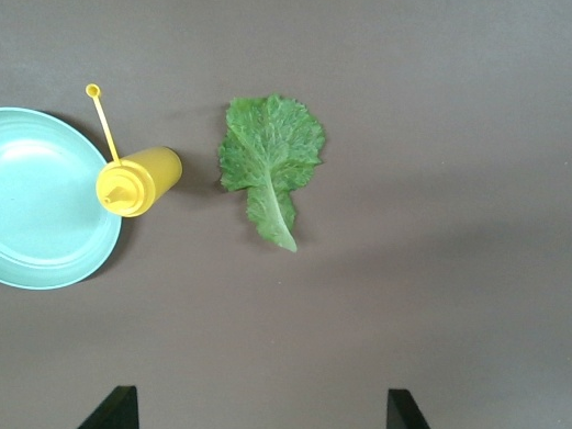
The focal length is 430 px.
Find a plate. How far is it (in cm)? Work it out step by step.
Pixel: (24, 219)
Opposite edges: (30, 110), (30, 289)
Size in pixels = 289 − 110 = 179 px
Real size ≈ 19.7 cm
Depth = focal length × real size / size in pixels = 430 × 19.7 / 179 = 47.3 cm
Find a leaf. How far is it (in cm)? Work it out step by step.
Pixel: (271, 146)
Opposite edges: (250, 219), (285, 98)
Size in pixels = √((285 − 250)² + (219 − 98)²) = 126 px
Real size ≈ 13.9 cm
Depth = focal length × real size / size in pixels = 430 × 13.9 / 126 = 47.4 cm
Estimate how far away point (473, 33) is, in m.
0.464
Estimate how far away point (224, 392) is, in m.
0.569
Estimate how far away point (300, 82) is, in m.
0.465
